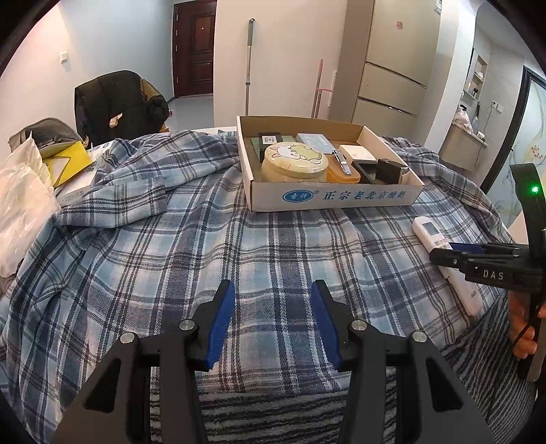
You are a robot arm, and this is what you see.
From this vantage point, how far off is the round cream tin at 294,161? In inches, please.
~7.7in
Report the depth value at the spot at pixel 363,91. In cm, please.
~97.8cm
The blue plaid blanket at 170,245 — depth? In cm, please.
~17.7cm
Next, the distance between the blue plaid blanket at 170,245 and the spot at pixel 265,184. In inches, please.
~4.1in
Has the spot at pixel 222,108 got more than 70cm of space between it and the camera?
yep
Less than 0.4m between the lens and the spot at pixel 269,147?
yep
